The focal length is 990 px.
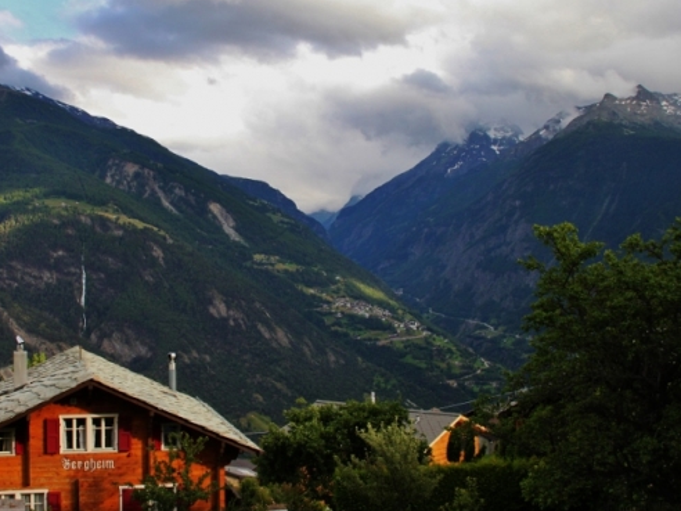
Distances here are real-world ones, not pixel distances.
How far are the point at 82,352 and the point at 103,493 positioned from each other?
441 inches

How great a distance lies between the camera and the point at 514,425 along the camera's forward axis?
2874 centimetres

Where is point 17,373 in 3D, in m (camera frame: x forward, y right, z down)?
(47.67, -15.67, 5.71)

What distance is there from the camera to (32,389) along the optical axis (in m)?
43.7

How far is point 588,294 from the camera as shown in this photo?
25253 millimetres

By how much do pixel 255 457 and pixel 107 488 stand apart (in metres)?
10.7

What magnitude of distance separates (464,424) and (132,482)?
19.3 m

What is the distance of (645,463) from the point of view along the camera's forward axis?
23016mm

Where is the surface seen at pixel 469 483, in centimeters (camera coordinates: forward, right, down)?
(3477, 448, 793)

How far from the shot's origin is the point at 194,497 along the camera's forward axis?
1534 inches

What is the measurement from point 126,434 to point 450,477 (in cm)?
1447

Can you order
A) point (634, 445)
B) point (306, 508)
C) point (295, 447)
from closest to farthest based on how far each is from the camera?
1. point (634, 445)
2. point (306, 508)
3. point (295, 447)

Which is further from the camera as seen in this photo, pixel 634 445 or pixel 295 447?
pixel 295 447

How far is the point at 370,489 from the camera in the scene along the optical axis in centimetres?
3567

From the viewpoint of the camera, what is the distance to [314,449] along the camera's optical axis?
5354cm

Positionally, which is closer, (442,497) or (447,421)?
(442,497)

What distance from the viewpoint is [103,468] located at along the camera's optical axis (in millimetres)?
41621

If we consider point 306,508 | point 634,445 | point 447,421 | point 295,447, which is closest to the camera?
point 634,445

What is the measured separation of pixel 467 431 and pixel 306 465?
88.9 feet

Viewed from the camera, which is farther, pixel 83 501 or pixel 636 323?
pixel 83 501

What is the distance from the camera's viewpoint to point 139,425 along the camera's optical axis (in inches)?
1665

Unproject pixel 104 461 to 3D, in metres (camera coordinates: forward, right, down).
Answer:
(41.68, -9.97, 8.72)

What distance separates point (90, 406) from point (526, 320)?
21764mm
